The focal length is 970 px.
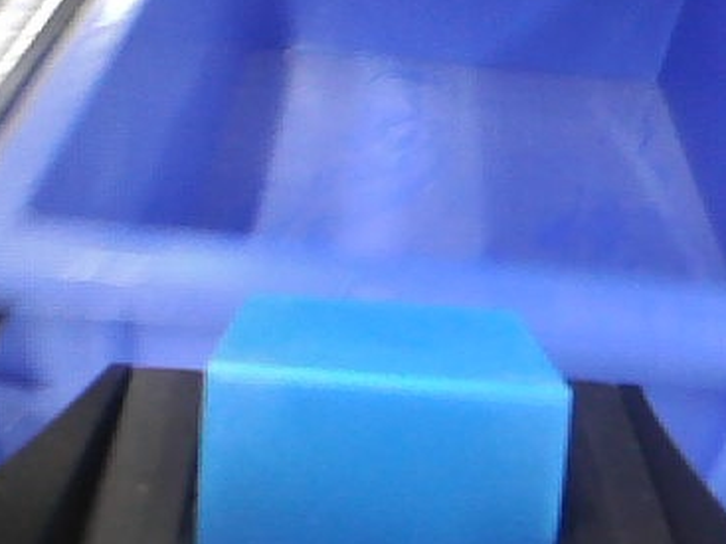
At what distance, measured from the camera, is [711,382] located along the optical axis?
1.012 feet

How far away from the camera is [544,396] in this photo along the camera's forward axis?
0.297 feet

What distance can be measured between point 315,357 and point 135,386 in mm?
25

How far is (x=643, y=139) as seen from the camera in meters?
0.664

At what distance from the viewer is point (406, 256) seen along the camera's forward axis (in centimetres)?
55.3

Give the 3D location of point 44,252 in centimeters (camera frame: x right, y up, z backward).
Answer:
(-9.3, 0.6, -28.4)

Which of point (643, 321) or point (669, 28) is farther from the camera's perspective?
point (669, 28)

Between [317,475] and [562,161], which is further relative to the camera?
[562,161]

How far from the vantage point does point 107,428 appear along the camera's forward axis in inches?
3.89

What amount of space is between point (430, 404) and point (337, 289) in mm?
194

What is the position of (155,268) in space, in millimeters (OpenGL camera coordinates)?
(-62, 1, -289)

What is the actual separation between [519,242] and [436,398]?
490 millimetres

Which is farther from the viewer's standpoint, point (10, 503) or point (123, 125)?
point (123, 125)

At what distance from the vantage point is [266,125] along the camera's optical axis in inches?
25.40

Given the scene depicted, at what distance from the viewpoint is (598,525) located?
9.1 centimetres

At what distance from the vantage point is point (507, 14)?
70.1 centimetres

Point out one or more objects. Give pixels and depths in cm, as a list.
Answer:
- large blue plastic tub (390, 285): 29.0 cm

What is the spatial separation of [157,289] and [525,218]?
1.129ft
